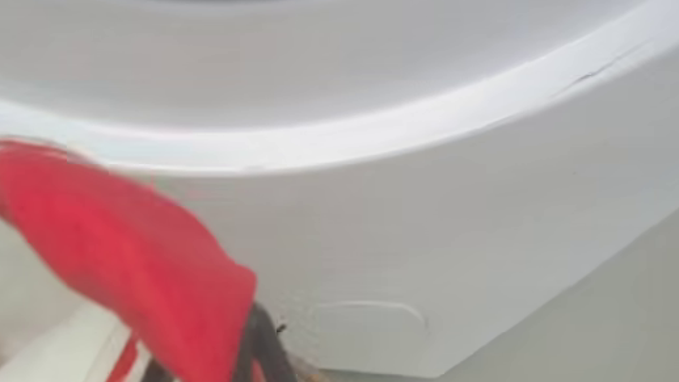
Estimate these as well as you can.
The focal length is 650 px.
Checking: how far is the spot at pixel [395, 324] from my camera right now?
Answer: 46.1cm.
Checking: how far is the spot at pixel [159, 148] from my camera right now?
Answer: 29.7cm.
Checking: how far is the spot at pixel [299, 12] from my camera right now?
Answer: 26.9cm.
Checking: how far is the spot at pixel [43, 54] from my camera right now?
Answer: 26.3cm.
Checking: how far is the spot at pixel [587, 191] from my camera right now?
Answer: 35.5cm.
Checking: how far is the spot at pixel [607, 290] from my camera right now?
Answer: 72.5cm.
